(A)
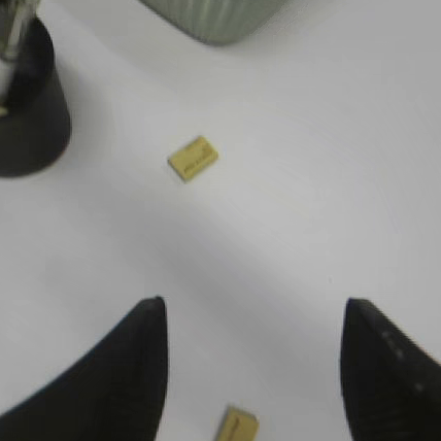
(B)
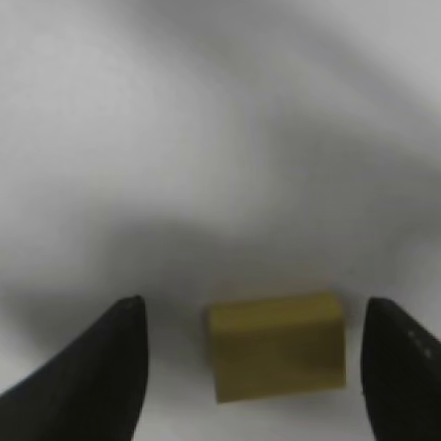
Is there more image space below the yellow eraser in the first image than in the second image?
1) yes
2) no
1)
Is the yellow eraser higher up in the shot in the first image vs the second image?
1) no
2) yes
2)
